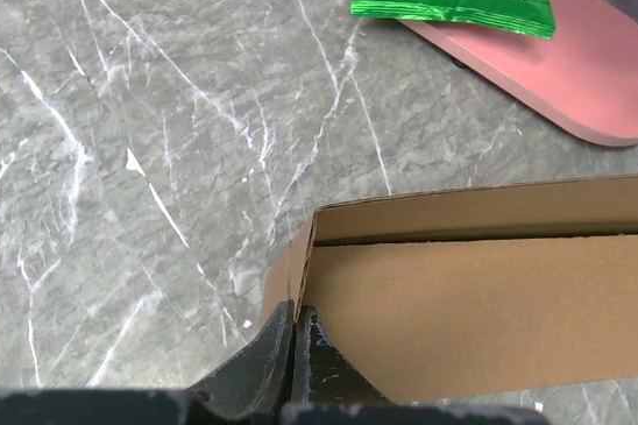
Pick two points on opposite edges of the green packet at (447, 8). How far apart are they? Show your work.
Real size: about 17.6 cm
Opposite edges: (351, 8), (551, 8)
Apparent size = 551 - 351 = 200 px
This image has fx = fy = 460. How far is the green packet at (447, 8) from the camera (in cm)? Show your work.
Distance from the camera = focal length * real size / apparent size = 460 * 17.6 / 200 = 40.5 cm
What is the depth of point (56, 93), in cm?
37.6
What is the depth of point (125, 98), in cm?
38.7
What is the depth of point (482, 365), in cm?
18.3
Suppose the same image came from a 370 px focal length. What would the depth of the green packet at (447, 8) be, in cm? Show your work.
Distance from the camera = focal length * real size / apparent size = 370 * 17.6 / 200 = 32.6 cm
